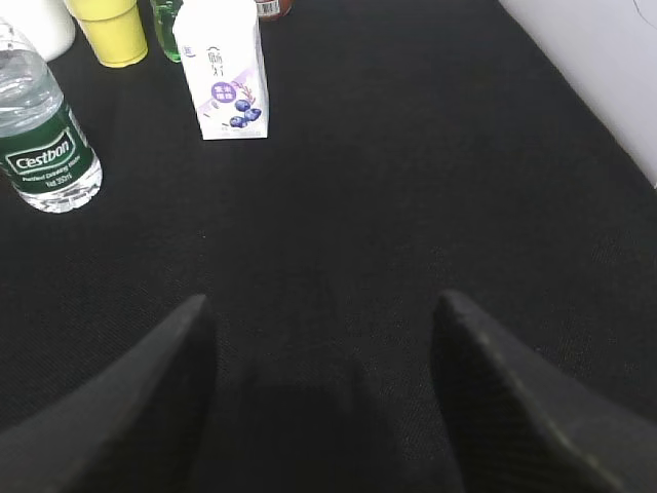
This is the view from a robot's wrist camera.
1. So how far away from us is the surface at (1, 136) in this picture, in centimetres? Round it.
28 centimetres.
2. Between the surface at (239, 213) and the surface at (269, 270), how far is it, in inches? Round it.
2 inches.
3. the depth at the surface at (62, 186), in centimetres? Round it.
32 centimetres.
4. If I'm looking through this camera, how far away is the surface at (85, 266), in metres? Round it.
0.31 metres.
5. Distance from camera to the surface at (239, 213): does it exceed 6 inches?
Yes.
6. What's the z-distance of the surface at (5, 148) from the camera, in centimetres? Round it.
29 centimetres.
